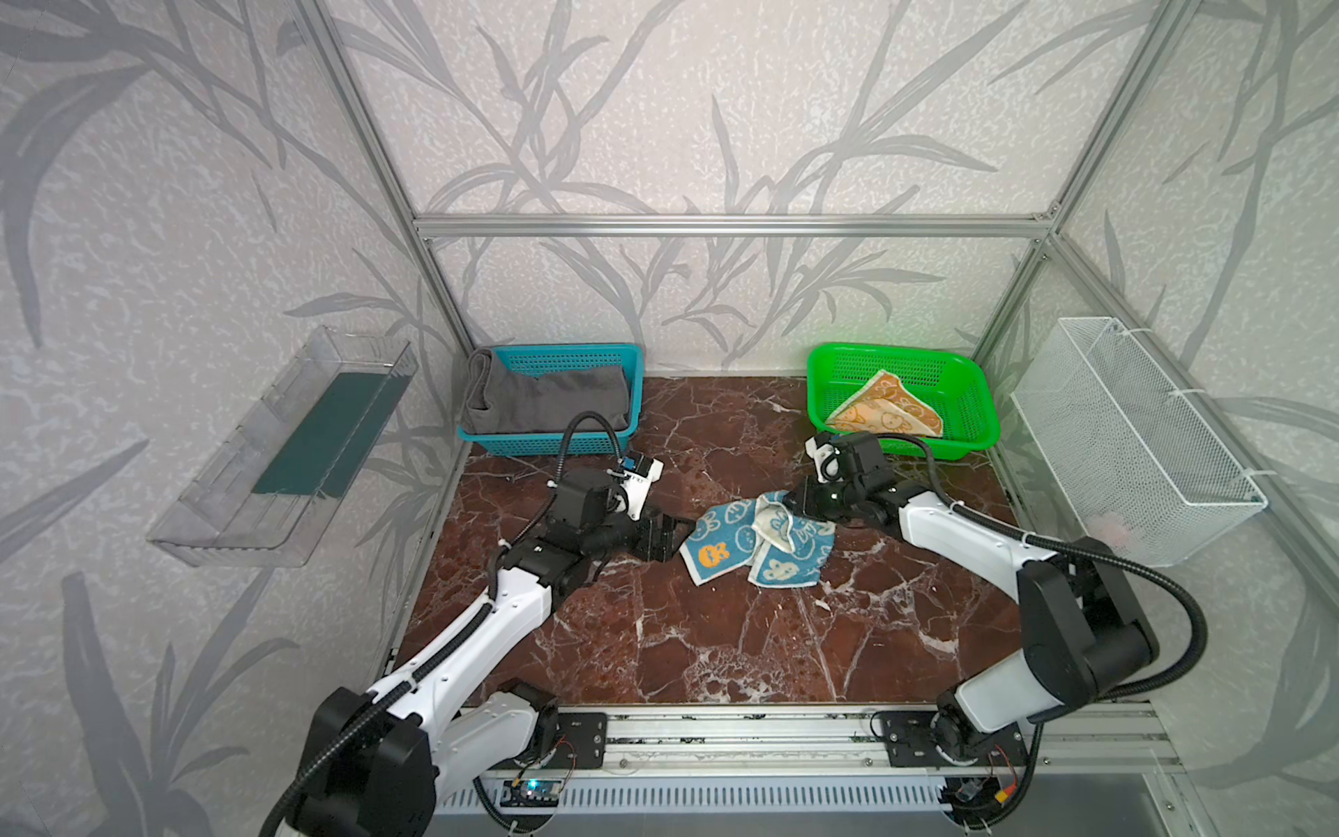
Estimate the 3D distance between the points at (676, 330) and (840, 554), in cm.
60.6
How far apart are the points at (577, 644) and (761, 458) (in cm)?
50.3
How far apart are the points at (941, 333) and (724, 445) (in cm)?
58.0
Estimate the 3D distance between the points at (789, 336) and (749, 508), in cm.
45.0
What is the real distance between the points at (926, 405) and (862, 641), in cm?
56.1
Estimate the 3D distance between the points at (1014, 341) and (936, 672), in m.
0.722
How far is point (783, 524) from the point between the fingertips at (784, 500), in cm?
5.2
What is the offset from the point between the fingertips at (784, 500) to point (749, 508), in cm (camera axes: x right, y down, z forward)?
-5.8, 2.4, 5.5
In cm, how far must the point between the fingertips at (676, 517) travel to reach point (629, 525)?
11.4
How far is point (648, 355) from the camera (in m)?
1.242
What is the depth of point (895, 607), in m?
0.884
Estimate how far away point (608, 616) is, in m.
0.875
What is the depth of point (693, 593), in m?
0.901
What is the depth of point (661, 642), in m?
0.847
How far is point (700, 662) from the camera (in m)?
0.828
